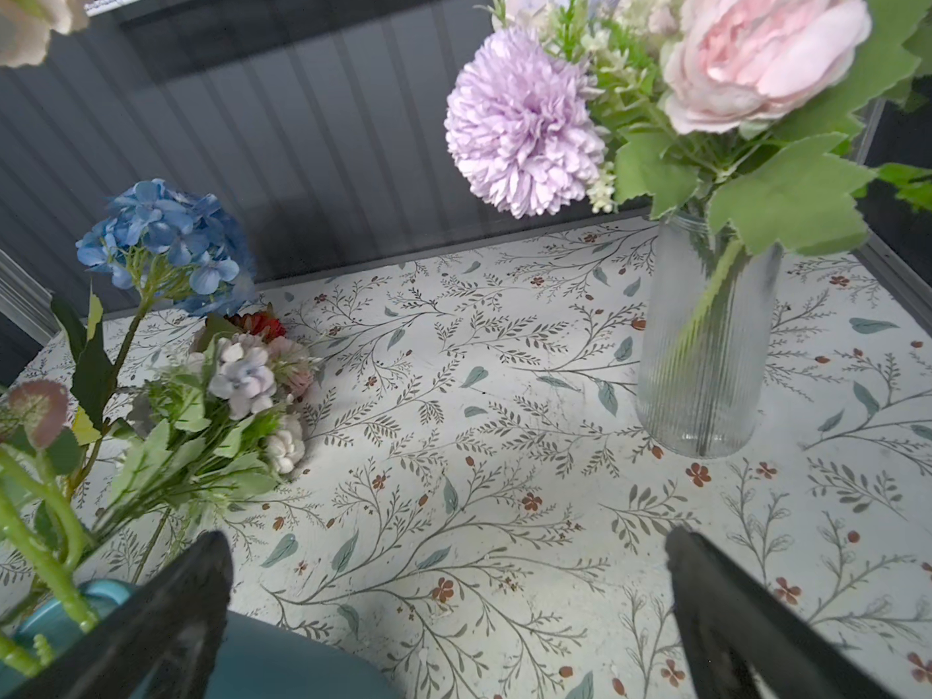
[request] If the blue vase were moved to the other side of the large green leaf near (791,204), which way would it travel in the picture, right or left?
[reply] Right.
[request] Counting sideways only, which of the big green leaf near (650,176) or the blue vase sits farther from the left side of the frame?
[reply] The big green leaf.
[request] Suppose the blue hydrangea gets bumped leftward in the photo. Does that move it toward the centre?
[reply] No.
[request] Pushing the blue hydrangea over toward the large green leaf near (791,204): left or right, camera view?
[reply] Right.
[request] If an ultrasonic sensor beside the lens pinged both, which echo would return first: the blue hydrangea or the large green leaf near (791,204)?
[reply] The large green leaf.
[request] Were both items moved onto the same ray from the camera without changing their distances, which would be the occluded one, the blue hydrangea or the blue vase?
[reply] The blue hydrangea.
